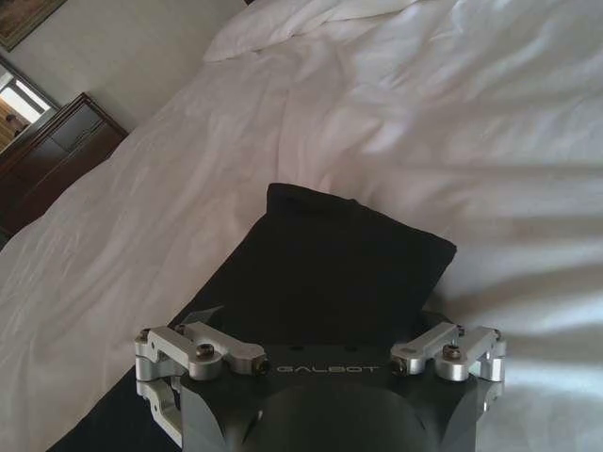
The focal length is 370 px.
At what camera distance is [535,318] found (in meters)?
0.158

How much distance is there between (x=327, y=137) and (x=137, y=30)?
3.401 m

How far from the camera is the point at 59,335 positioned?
0.458 metres

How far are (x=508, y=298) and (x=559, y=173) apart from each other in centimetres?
8.6

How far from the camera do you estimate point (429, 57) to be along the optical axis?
391mm

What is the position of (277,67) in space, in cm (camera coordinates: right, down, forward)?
(-4.1, -32.3, 73.7)

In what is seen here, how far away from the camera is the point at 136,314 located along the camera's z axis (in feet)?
1.343

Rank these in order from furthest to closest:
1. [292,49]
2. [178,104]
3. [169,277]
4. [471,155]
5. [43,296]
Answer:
[178,104], [292,49], [43,296], [169,277], [471,155]

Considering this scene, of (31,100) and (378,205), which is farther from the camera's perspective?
(31,100)

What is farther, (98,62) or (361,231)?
(98,62)

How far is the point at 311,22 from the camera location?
75.6 centimetres

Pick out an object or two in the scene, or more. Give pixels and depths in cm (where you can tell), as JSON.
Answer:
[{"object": "white duvet", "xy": [424, 122], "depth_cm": 31.5}, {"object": "folded shirt", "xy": [330, 273]}]

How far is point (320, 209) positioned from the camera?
0.269 metres

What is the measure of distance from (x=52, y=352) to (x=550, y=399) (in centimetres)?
50.1

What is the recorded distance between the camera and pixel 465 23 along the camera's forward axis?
1.284 ft

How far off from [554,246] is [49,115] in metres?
3.618

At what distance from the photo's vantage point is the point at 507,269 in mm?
179

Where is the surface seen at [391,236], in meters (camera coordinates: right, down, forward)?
(0.057, 0.005, 0.226)
